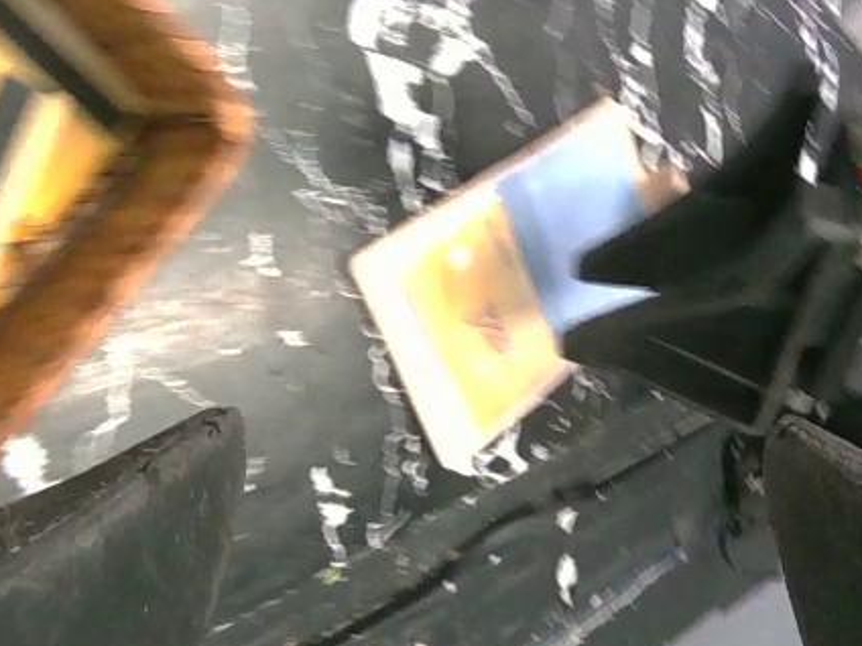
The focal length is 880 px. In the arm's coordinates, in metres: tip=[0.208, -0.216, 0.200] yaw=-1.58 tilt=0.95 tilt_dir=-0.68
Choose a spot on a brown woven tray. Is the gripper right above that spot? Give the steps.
Brown woven tray: at (78, 299)
Spot straight below the gripper: (129, 301)
Gap right in the picture ≈ -0.031 m
Gap up in the picture ≈ 0.011 m
Picture right, in the arm's axes = (cos(yaw), sin(yaw)) = (cos(-1.58), sin(-1.58)) = (-0.009, -1.000)
Picture up, in the arm's axes = (-sin(yaw), cos(yaw)) = (1.000, -0.009)
Move = gap right · picture right + gap up · picture up = -0.031 · (-0.009, -1.000) + 0.011 · (1.000, -0.009) = (0.011, 0.031) m
Goal = tip + move = (0.208, -0.216) + (0.011, 0.031) = (0.219, -0.185) m
Length of the move = √(0.011² + 0.031²) = 0.033 m
Lined up (within 0.02 m)? 0.033 ≥ 0.02, so no
